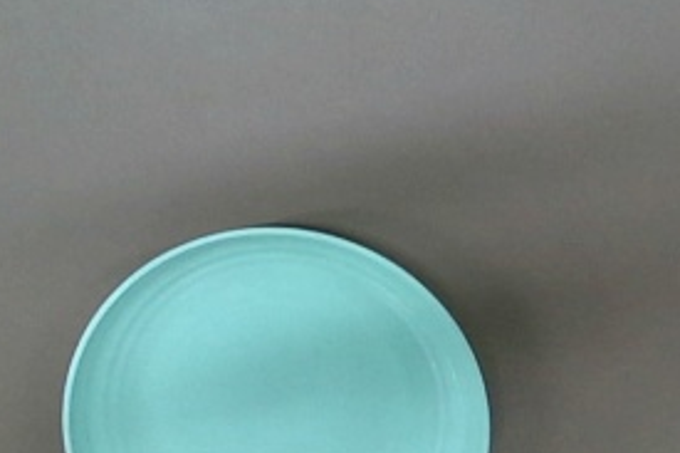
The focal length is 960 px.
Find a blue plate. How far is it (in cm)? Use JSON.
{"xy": [275, 402], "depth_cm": 46.2}
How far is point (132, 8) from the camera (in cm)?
41.9
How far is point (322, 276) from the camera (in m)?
0.444
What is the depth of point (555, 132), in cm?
43.6
